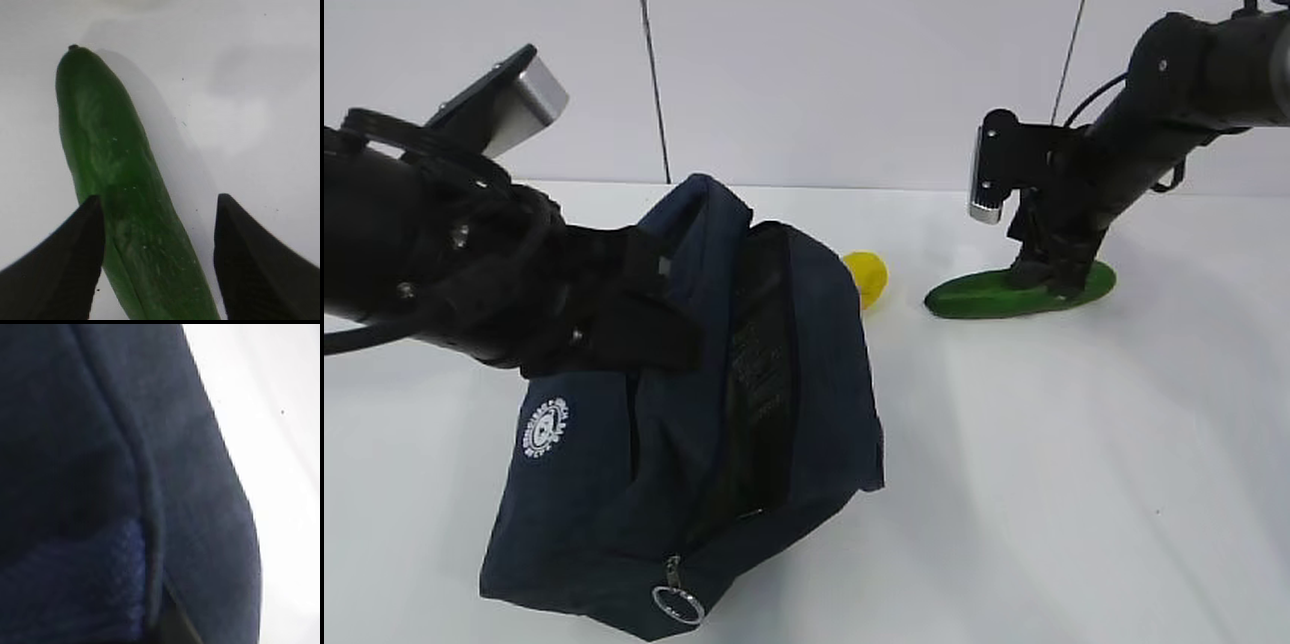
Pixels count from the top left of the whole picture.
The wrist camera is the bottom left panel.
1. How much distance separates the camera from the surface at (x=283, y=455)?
about 44.3 centimetres
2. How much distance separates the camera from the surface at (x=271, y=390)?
about 45.0 centimetres
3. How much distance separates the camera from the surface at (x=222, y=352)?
about 42.8 centimetres
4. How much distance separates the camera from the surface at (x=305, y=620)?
about 42.4 centimetres
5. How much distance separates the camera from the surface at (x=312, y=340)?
about 48.8 centimetres
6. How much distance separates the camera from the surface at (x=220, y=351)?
about 42.7 centimetres
